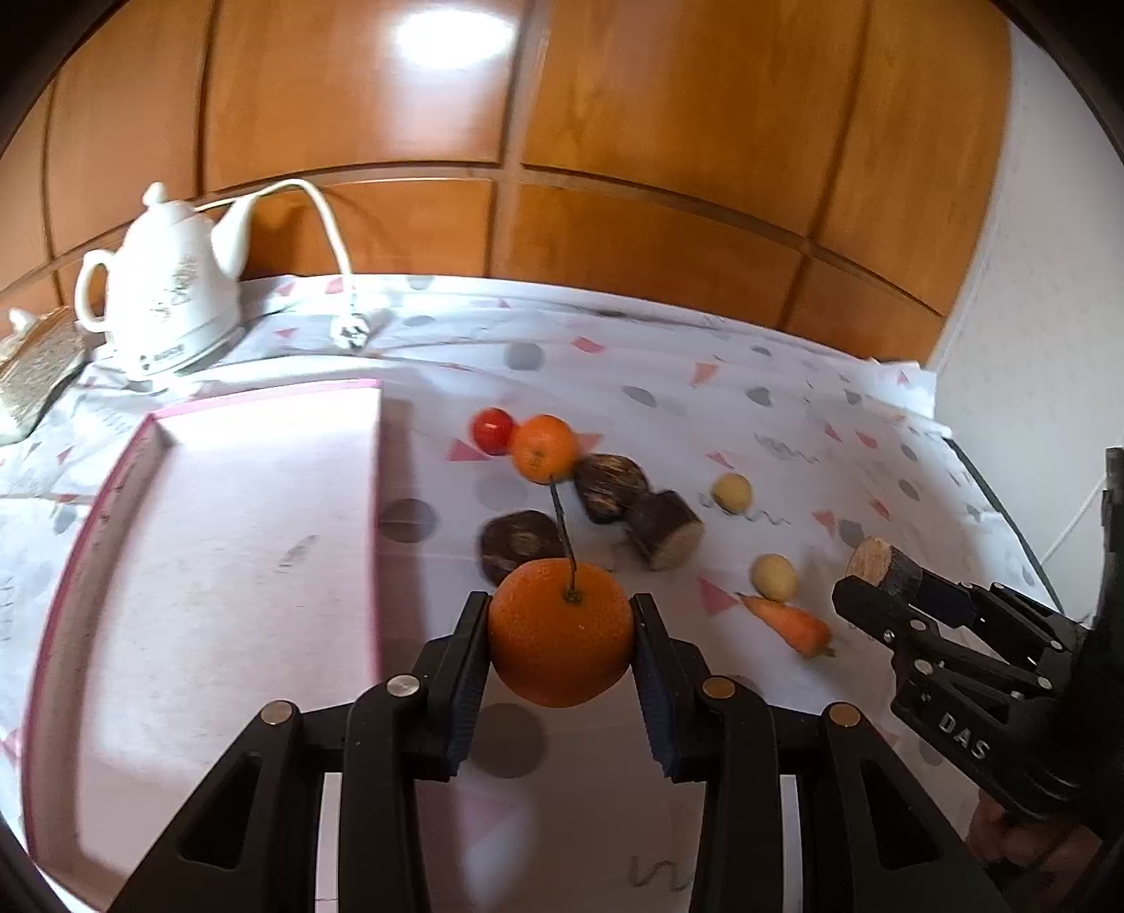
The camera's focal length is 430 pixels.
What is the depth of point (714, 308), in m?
0.497
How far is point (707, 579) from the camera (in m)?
0.227
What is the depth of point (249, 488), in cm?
20.7
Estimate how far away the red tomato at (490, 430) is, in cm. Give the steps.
True span ≈ 2.9 cm
Opposite edges: (484, 453), (498, 408)
Apparent span = √((498 - 484)² + (453 - 408)²) = 47 px
Distance = focal length × true span / apparent span = 430 × 2.9 / 47 = 26.5 cm
